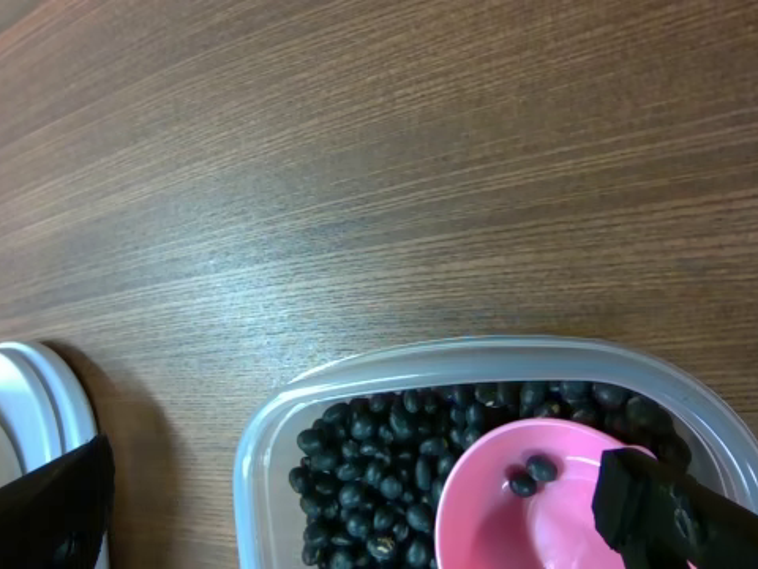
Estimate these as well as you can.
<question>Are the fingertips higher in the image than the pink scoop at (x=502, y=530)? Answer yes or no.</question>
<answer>yes</answer>
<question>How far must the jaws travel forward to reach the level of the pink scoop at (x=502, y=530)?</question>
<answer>5.3 centimeters</answer>
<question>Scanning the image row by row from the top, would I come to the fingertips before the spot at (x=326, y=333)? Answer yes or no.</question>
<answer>no</answer>
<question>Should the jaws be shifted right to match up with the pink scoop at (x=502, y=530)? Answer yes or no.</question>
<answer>yes</answer>
